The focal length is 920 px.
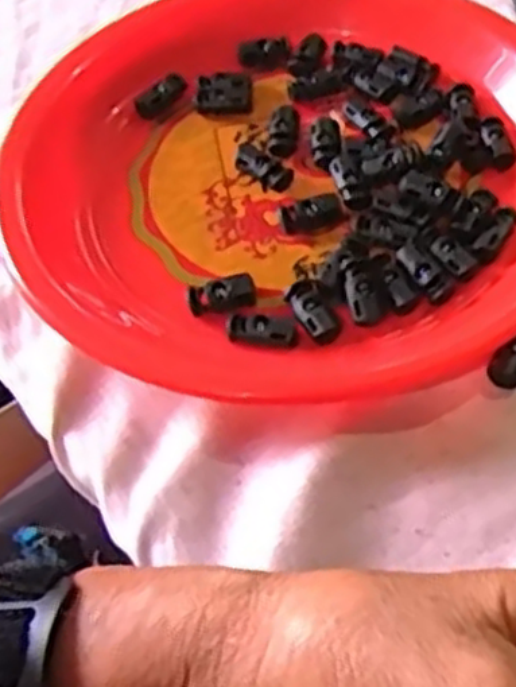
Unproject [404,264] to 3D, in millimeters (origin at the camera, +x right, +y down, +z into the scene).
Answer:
(61, -33, 373)

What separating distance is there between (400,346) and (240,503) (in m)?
0.09

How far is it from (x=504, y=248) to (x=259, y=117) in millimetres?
138

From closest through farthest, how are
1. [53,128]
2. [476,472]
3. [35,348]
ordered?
[476,472] < [35,348] < [53,128]

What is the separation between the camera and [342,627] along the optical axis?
8.14 inches

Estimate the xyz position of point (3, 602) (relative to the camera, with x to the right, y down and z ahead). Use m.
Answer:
(-0.065, 0.067, 0.255)

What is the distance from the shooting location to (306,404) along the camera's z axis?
1.134ft

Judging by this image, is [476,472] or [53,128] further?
[53,128]

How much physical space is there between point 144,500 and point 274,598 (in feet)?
0.40

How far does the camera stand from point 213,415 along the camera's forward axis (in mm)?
346

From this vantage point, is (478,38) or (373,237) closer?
(373,237)

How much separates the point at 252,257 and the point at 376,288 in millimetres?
58

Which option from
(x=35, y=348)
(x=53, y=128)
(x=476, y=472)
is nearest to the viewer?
(x=476, y=472)

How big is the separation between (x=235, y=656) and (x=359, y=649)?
34mm

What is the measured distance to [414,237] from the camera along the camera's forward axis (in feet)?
1.24

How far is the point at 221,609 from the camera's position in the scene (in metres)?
0.23

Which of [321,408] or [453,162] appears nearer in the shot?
[321,408]

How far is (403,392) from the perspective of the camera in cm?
34.7

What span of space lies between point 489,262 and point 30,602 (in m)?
0.22

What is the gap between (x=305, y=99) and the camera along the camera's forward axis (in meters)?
0.44

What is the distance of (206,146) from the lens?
16.94 inches

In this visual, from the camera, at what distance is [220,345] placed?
36.6cm

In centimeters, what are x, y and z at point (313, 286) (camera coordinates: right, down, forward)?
(2.3, -2.3, 37.2)
